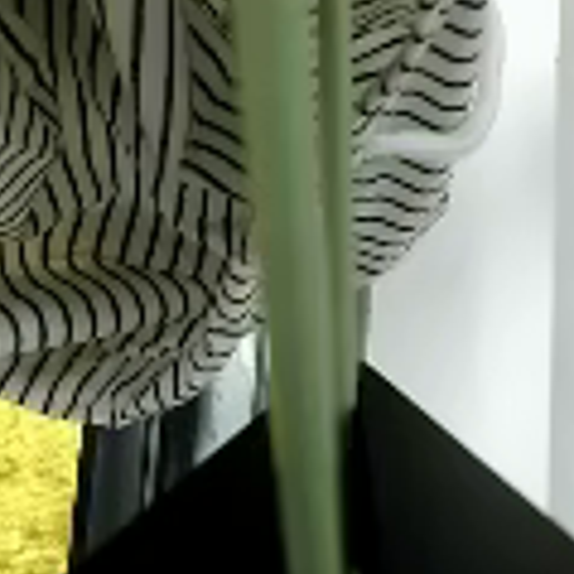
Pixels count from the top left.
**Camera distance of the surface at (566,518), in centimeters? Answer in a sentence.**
Relative to the camera, the surface at (566,518) sits at a depth of 33.1 centimeters.

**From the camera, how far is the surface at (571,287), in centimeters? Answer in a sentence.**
The surface at (571,287) is at a depth of 34.1 centimeters.

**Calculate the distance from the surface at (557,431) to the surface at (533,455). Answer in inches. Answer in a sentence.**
The distance separating the surface at (557,431) and the surface at (533,455) is roughly 0.4 inches.

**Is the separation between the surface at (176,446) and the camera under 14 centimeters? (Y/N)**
N

